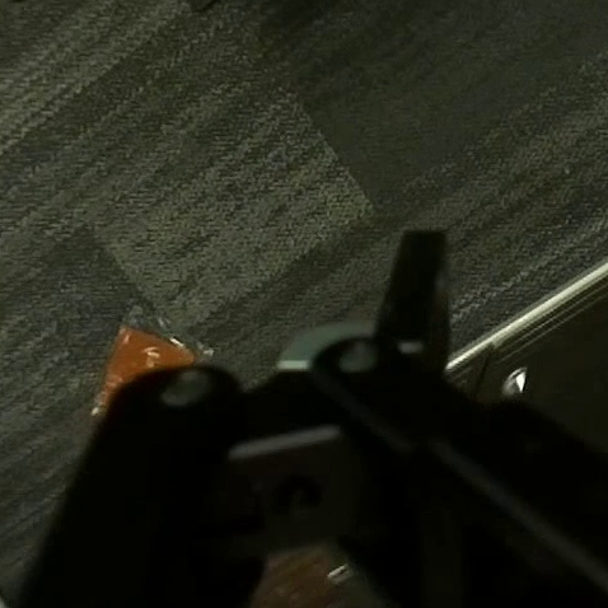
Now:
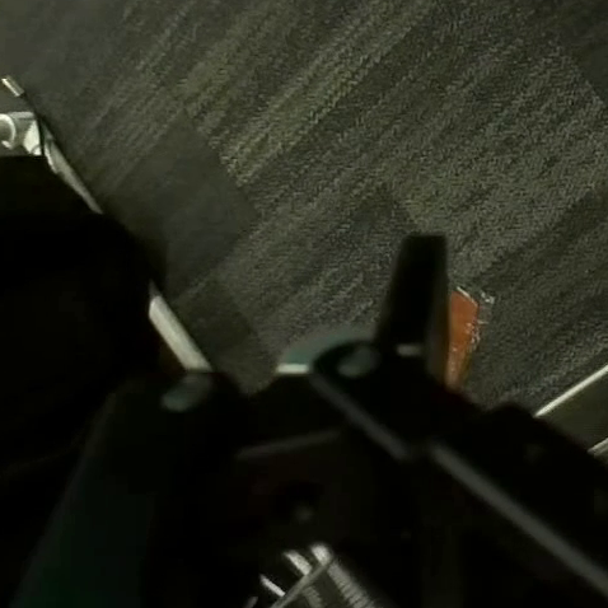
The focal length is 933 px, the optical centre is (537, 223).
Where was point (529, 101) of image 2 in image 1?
[256, 147]
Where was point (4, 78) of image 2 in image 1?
out of view
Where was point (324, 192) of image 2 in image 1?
[9, 232]
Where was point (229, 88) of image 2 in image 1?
out of view
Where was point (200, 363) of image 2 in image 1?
out of view
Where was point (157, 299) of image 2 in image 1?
out of view
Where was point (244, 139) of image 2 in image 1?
out of view
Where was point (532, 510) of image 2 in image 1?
on the gripper
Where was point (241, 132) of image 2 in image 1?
out of view
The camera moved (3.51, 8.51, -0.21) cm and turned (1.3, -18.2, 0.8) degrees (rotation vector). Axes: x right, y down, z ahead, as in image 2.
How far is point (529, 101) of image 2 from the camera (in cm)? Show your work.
Match in image 1: (256, 147)
Lens distortion: small
Corrected for the turn = (256, 147) rotated by (-1.3, 18.2, -0.8) degrees = (560, 173)
Disparity in y = 173 - 101 = 72 px
Pixels from centre = 173 - 223 = -50 px
Depth = (focal length * move down - pixels from centre * move ahead) / disparity = (933 * 8.51 - (-50) * (-0.21)) / 72 = (7939.83 - 10.5) / 72 = 7929.33 / 72 = 110.1 cm
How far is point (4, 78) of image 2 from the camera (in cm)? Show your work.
Match in image 1: out of view, so can't triangulate
Depth by eye ~ 142.6 cm
